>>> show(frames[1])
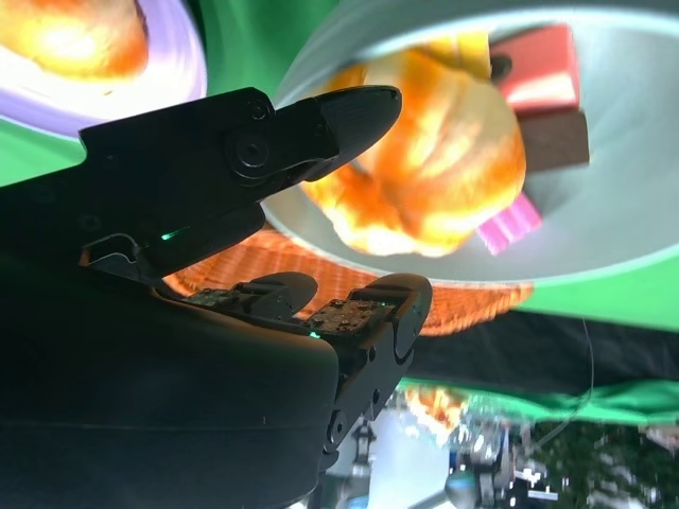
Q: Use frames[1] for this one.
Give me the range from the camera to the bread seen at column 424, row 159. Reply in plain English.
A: The bread seen at column 424, row 159 is at a depth of 15.9 cm.
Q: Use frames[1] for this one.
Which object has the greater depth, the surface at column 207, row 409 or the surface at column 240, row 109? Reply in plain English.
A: Of the surface at column 207, row 409 and the surface at column 240, row 109, the one farther from the camera is the surface at column 240, row 109.
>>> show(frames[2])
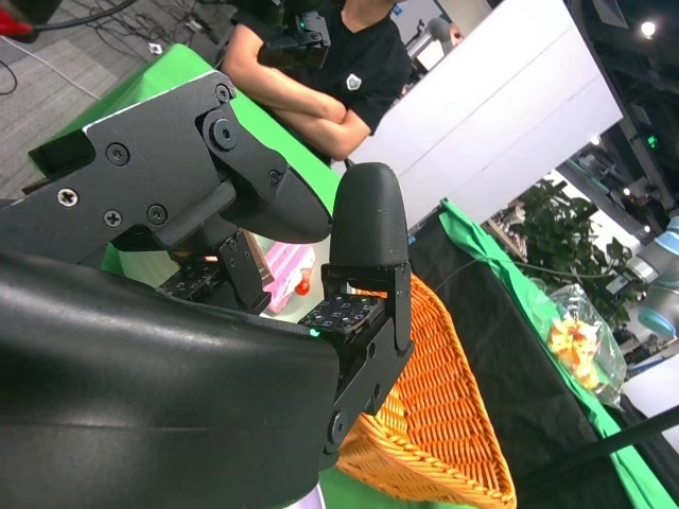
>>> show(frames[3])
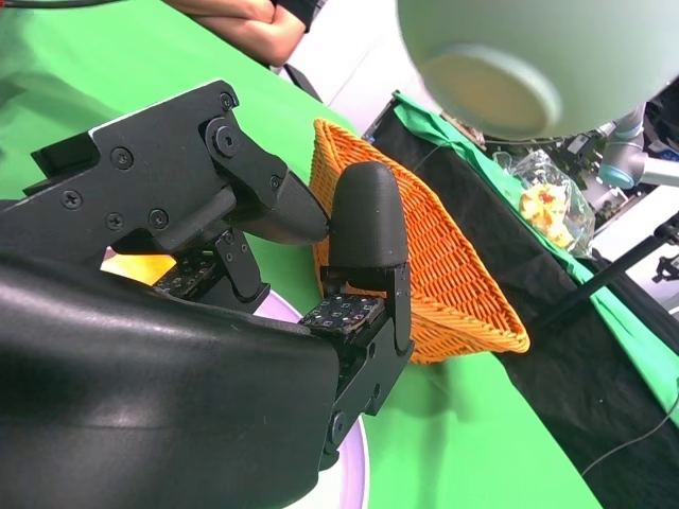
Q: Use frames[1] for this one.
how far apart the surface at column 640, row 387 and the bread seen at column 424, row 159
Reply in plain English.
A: Between the surface at column 640, row 387 and the bread seen at column 424, row 159, the distance is 96.7 cm.
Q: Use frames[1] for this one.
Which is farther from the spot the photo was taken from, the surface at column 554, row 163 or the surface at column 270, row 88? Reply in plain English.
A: Of the surface at column 554, row 163 and the surface at column 270, row 88, the one with the larger depth is the surface at column 270, row 88.
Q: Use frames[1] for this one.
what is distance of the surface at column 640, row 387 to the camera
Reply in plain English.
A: The estimated depth of the surface at column 640, row 387 from the camera is 85.6 cm.
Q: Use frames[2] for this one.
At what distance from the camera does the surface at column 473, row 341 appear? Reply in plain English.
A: The surface at column 473, row 341 is at a depth of 100.9 cm.
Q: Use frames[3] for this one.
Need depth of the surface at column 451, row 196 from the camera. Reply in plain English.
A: Along the camera's viewing axis, the surface at column 451, row 196 is 104.5 cm out.
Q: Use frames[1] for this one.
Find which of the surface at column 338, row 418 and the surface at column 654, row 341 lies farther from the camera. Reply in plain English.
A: Comparing the surface at column 654, row 341 and the surface at column 338, row 418, the more distant object is the surface at column 654, row 341.
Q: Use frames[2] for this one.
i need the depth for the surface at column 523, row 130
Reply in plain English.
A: The range from the camera to the surface at column 523, row 130 is 251.7 cm.
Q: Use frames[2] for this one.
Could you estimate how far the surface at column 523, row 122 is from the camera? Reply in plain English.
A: The distance from the camera to the surface at column 523, row 122 comes out to 248.4 cm.
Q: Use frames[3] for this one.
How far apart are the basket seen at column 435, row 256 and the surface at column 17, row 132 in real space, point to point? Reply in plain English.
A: From the basket seen at column 435, row 256 to the surface at column 17, row 132 it is 38.4 cm.
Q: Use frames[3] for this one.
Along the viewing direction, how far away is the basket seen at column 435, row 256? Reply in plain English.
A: Along the camera's viewing axis, the basket seen at column 435, row 256 is 46.4 cm out.
